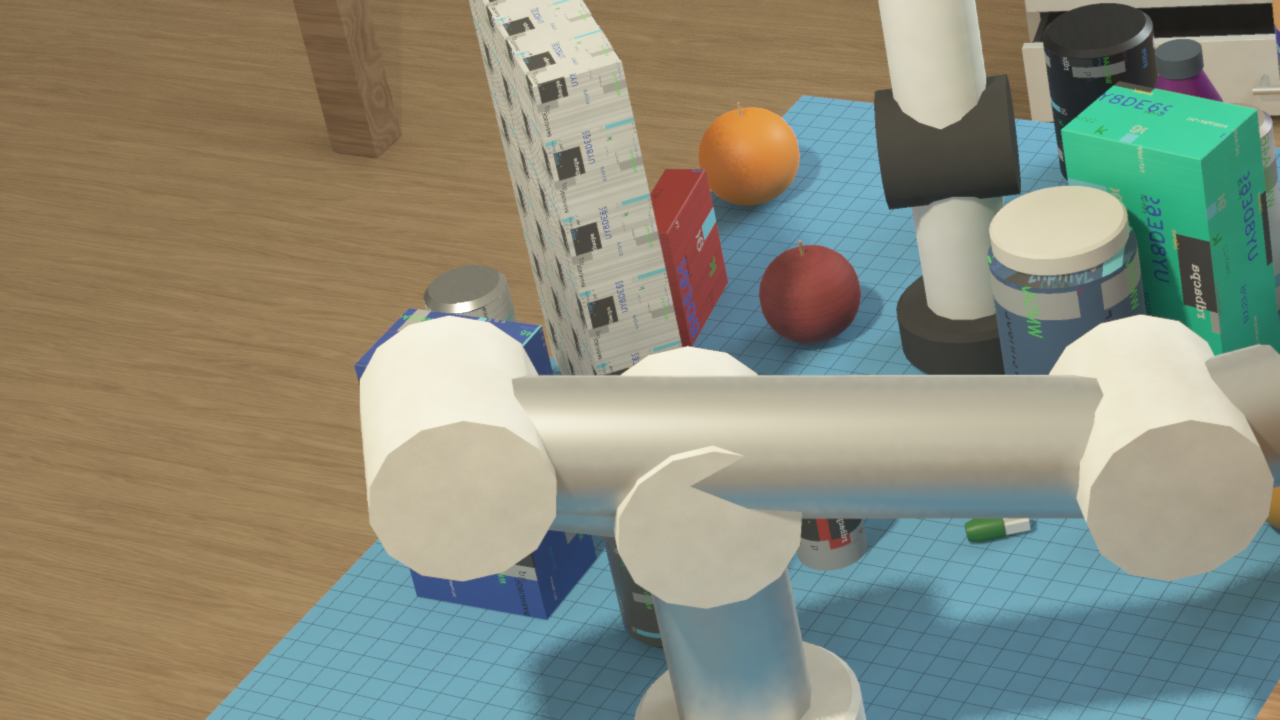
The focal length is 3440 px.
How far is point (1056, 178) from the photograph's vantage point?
2368 millimetres

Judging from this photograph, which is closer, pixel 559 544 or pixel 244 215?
pixel 559 544

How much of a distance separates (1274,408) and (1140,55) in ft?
1.93

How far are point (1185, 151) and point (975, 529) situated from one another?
0.25m

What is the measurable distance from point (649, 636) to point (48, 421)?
207.9cm

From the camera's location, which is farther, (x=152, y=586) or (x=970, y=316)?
(x=152, y=586)

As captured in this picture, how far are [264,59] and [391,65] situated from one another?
0.20 metres

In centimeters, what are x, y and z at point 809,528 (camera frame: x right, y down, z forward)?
(10.0, 9.9, 201.9)

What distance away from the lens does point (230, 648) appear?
350.3cm

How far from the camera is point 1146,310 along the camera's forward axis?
2.10 m

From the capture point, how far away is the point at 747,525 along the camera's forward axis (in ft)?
5.78

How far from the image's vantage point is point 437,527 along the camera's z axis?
5.705ft

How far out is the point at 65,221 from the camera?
14.297 feet

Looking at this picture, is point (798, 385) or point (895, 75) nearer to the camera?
point (798, 385)

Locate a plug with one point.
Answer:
[994, 528]

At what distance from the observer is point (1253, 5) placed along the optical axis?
13.521ft

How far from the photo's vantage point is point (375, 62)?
4309 mm

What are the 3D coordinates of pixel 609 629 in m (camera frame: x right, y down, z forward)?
(-0.018, 0.159, 2.024)
